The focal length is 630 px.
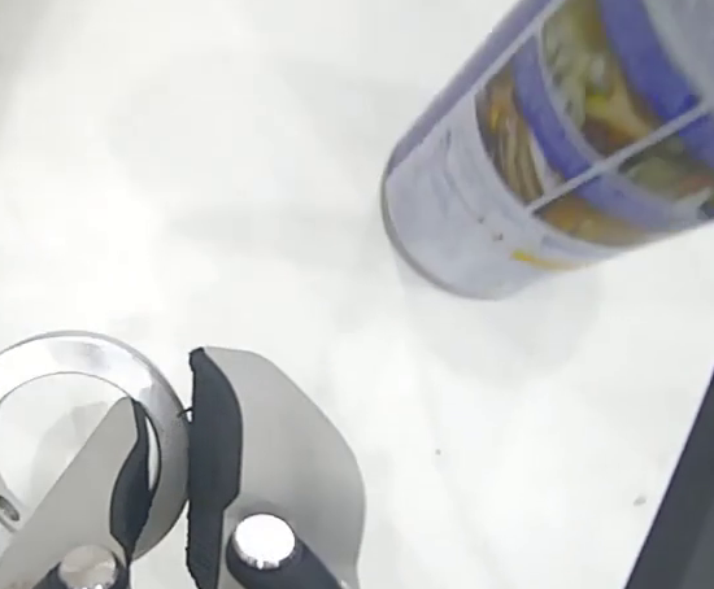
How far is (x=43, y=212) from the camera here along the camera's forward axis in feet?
0.614

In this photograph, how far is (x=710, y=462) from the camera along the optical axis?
807 millimetres

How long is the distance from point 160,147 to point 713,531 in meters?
0.826

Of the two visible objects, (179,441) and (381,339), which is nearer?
(179,441)

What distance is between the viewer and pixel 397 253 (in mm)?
217

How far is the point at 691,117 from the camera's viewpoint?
118 millimetres

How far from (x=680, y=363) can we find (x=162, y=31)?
208 millimetres

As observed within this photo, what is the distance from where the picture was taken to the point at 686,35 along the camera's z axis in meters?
0.110

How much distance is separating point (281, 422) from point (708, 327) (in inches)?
7.61

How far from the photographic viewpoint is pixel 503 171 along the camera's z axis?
15.8 centimetres

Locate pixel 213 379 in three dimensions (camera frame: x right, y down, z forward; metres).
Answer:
(-0.027, 0.015, 0.113)

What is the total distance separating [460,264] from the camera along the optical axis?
196 millimetres

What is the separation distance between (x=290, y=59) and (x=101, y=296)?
10.1 centimetres

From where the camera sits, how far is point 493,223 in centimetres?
17.1

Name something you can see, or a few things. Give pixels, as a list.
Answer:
- metal ring [30, 391]

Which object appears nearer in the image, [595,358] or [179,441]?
[179,441]

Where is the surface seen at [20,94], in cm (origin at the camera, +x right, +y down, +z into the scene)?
(-10.9, -6.7, 19.2)

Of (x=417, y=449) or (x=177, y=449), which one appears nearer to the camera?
(x=177, y=449)
